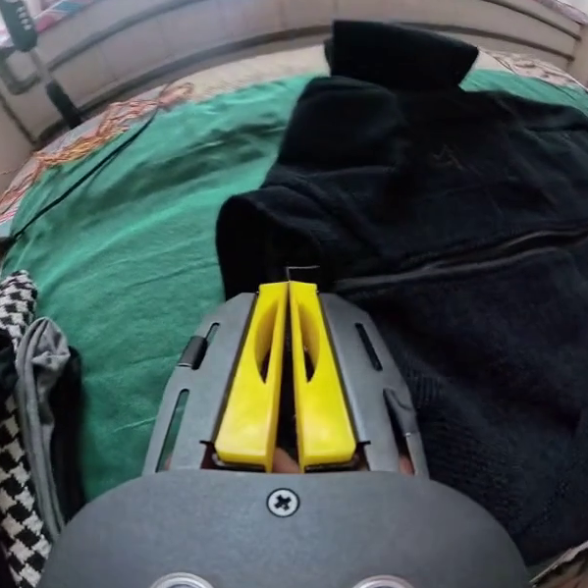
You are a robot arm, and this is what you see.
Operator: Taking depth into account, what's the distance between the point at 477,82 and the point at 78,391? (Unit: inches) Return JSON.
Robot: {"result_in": 38.5}
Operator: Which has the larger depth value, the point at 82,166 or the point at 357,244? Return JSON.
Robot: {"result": "point at 82,166"}
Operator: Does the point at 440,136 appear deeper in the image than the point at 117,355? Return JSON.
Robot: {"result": true}
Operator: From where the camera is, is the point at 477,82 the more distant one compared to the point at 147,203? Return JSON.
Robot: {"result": true}
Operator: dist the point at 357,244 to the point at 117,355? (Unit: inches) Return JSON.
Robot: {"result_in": 12.4}
